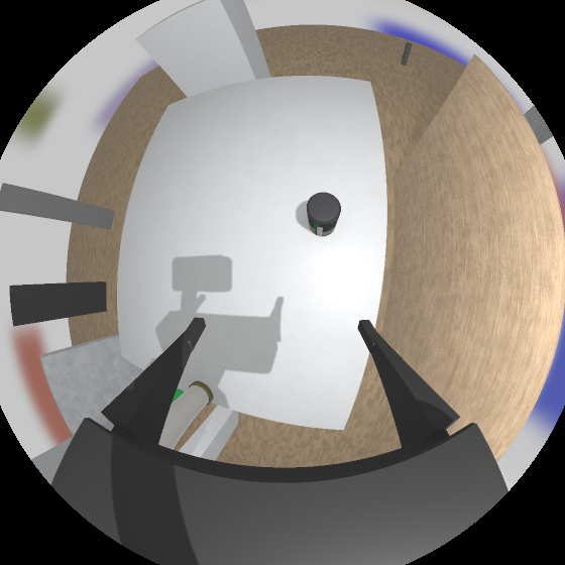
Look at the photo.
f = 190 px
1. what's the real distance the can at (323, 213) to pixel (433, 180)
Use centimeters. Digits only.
74.4
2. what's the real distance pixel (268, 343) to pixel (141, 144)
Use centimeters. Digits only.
282.8
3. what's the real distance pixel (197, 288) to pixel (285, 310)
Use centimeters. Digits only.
26.3
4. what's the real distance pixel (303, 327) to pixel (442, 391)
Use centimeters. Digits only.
56.1
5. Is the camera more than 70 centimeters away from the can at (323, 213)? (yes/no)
No
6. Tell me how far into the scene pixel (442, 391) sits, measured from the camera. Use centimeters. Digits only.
41.4
